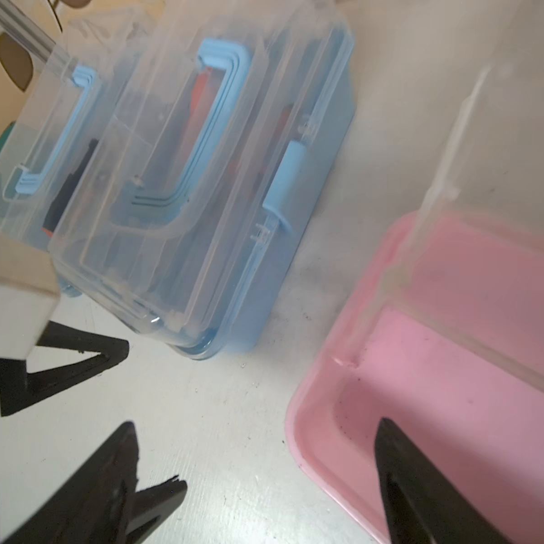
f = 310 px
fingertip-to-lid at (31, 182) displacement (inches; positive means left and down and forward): 7.9, -1.1, 8.7
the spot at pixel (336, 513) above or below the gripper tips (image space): below
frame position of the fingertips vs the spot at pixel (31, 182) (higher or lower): lower
